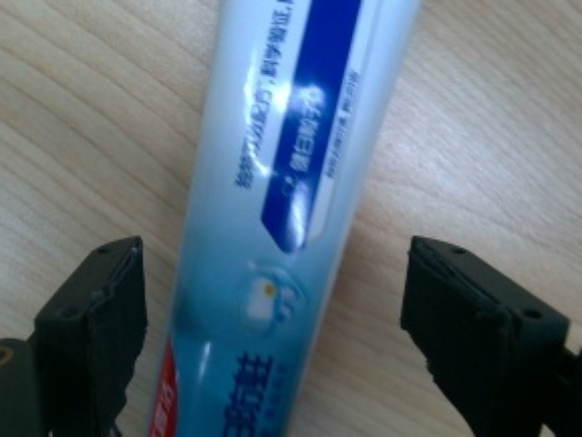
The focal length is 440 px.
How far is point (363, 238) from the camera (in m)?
0.128
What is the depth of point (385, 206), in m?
0.126
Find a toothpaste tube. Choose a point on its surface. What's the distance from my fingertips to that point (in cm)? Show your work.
Where the fingertips would meet: pixel (271, 266), depth ≈ 11.2 cm
Toothpaste tube: pixel (311, 53), depth ≈ 9.5 cm
Forward = object depth - fingertip depth = 9.5 - 11.2 = -1.7 cm
Right of the fingertips ≈ 0.7 cm
Down from the fingertips ≈ -4.7 cm
Straight-line distance = √(forward² + right² + down²) = √((-1.7)² + 0.7² + (-4.7)²) = 5.0 cm
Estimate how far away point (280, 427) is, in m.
0.104
